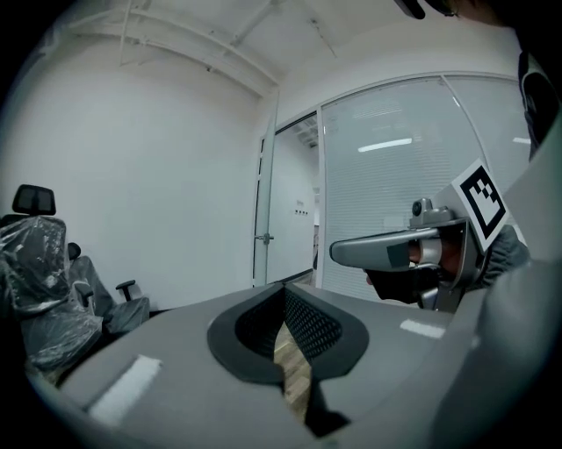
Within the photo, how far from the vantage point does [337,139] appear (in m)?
0.928

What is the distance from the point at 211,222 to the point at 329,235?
1214 millimetres

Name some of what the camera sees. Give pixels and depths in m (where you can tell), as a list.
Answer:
- glass door (264, 213)
- small handle (264, 237): 0.803 m

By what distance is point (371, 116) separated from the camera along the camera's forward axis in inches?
28.78

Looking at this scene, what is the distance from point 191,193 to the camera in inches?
47.88

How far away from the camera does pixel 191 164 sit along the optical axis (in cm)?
119.8

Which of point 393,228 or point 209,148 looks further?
point 209,148

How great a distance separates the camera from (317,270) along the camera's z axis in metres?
0.959

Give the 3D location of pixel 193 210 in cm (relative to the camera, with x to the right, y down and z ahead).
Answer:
(-91.9, -12.9, 123.5)

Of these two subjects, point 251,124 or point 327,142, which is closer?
point 327,142

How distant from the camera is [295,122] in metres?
1.250

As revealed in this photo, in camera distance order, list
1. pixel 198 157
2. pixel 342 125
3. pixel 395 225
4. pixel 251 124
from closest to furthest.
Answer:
pixel 395 225 < pixel 342 125 < pixel 198 157 < pixel 251 124

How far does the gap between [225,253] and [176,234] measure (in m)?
0.569

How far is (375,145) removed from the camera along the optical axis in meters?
0.737

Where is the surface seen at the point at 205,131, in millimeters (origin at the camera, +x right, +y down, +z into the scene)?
(-907, -1098, 1276)

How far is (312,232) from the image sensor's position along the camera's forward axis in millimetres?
1088

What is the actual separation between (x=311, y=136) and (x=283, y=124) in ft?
1.528

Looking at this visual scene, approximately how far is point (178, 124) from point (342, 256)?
1885 millimetres
